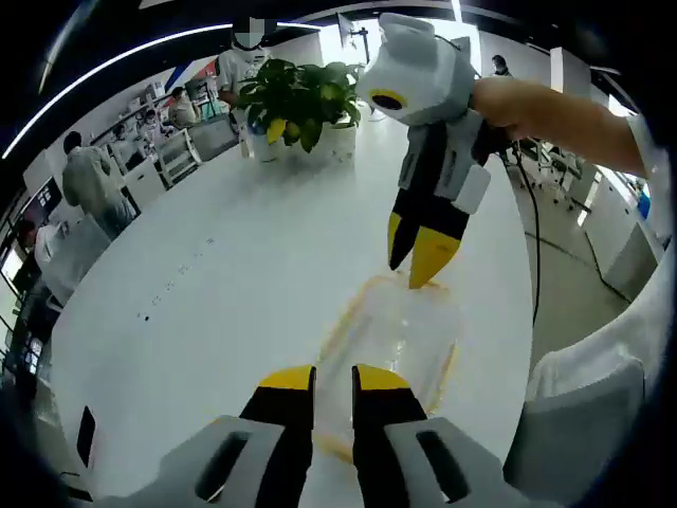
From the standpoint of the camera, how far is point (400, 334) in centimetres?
26.0

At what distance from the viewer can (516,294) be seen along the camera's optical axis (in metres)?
0.266

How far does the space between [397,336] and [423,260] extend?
15.4 centimetres

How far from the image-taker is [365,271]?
33.8 cm

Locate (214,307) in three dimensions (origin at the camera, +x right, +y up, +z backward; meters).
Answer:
(-0.196, -0.074, -0.317)

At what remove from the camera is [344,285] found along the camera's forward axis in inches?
12.74

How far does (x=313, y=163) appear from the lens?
615 mm

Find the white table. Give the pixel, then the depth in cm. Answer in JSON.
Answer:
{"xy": [234, 275], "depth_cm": 36.0}

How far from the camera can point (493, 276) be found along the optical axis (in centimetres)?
29.7

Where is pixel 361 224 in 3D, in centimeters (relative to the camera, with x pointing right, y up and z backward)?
(4.7, 6.9, -41.6)

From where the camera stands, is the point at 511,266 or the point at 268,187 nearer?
the point at 511,266

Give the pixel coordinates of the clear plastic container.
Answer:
[397, 339]

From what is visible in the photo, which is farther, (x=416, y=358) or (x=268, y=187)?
(x=268, y=187)

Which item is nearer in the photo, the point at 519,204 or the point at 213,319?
the point at 213,319

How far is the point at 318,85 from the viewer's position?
16.83 inches

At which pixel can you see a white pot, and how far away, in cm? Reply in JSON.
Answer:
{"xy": [337, 144], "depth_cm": 56.0}

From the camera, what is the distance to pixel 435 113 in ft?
0.348

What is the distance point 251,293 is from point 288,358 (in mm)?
127

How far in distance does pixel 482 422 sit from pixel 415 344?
0.138 metres

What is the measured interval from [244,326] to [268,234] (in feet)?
0.663
